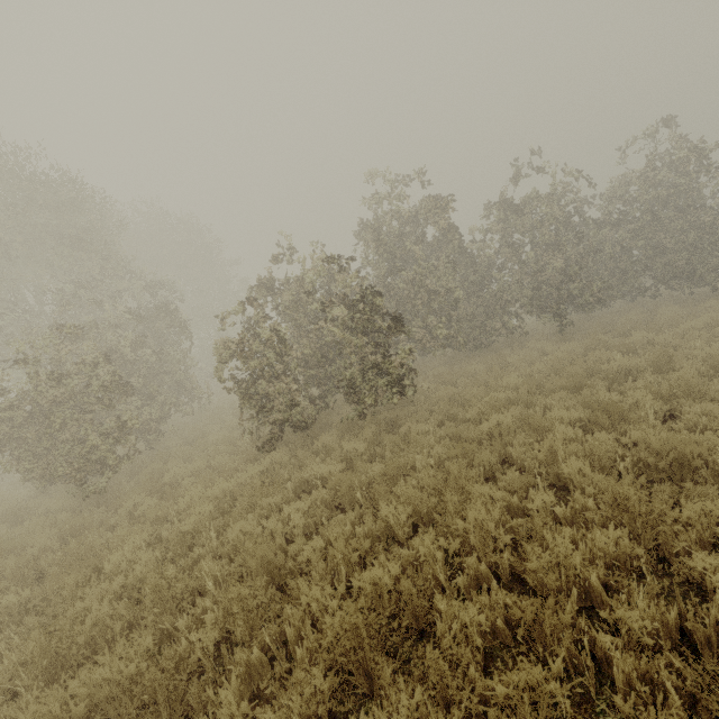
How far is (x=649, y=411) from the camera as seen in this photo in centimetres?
627

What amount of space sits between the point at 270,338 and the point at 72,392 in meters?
5.15

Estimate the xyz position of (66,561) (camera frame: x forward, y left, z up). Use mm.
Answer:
(6227, 5069, -3493)

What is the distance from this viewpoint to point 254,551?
5.06 metres

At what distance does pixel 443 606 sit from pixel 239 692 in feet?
6.75

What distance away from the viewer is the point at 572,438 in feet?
20.0

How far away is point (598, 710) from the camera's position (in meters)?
2.65

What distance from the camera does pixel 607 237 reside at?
14445mm

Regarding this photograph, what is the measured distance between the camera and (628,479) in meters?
4.14

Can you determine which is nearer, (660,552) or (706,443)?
(660,552)

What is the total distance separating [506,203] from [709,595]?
1333 centimetres

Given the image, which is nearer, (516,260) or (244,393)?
(244,393)

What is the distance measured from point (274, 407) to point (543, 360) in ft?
28.2

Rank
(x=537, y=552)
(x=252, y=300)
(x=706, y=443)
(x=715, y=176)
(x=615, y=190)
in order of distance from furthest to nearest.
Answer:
(x=615, y=190)
(x=715, y=176)
(x=252, y=300)
(x=706, y=443)
(x=537, y=552)

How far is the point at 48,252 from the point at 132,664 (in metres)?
15.2

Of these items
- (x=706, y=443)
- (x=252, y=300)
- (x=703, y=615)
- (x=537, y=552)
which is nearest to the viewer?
(x=703, y=615)

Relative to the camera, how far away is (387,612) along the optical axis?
10.6 feet

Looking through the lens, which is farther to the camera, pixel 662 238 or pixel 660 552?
pixel 662 238

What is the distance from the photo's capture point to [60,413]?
8.28 meters

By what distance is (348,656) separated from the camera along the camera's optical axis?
120 inches

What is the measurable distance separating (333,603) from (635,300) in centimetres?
1881

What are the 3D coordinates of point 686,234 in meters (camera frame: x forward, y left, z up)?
(13.73, -12.51, 4.79)

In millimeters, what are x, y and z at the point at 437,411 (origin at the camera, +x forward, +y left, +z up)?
(9008, -1956, -1309)
